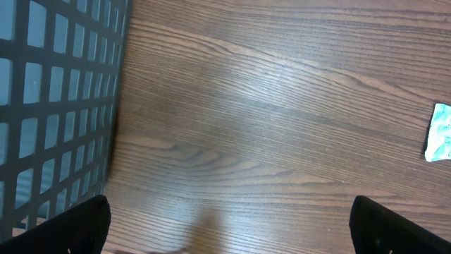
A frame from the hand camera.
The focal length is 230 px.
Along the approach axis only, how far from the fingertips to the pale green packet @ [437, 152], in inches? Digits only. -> 8.9
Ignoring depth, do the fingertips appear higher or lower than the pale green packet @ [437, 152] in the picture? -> lower
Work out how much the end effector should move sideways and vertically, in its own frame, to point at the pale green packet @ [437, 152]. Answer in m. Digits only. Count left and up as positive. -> (-0.326, -0.116)
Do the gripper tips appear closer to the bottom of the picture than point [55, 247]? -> no
